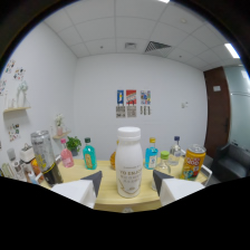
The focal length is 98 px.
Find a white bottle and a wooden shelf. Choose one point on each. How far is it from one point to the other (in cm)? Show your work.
White bottle: pixel (128, 162), depth ≈ 15.2 cm
Wooden shelf: pixel (106, 170), depth ≈ 27.6 cm
Difference across the image ≈ 10.0 cm
Depth difference = 27.6 − 15.2 = 12.4 cm
Total distance = √(difference across the image² + depth difference²) = √(10.0² + 12.4²) = 15.9 cm
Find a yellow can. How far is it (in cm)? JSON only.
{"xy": [192, 162], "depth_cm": 16.9}
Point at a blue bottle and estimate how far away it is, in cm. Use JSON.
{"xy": [89, 154], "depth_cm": 26.4}
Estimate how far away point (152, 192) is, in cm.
17.7
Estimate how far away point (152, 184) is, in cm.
18.9
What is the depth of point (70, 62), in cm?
145.8
